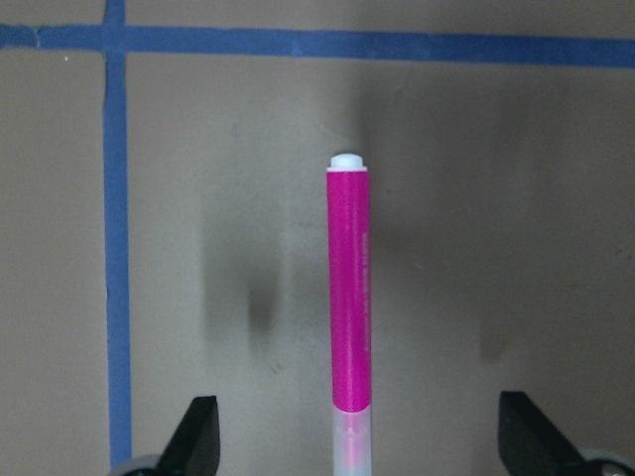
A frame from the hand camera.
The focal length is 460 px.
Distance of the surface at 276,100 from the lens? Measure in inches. 6.9 inches.
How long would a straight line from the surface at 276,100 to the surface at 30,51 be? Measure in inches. 3.9 inches.
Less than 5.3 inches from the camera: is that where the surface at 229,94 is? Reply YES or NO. NO.
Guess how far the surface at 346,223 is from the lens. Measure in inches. 6.7 inches.
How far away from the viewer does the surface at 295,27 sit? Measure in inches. 6.8 inches.
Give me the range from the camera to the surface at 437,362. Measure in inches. 7.3 inches.
